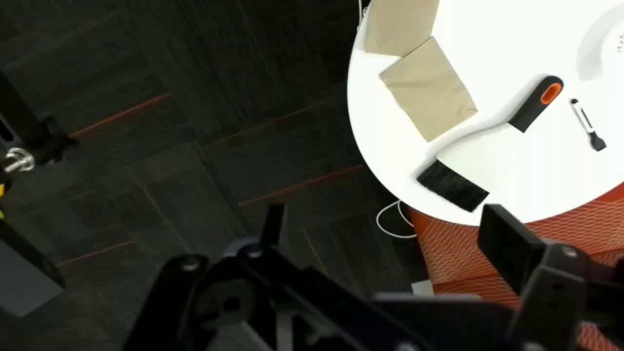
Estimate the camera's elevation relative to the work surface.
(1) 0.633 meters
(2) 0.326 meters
(1)
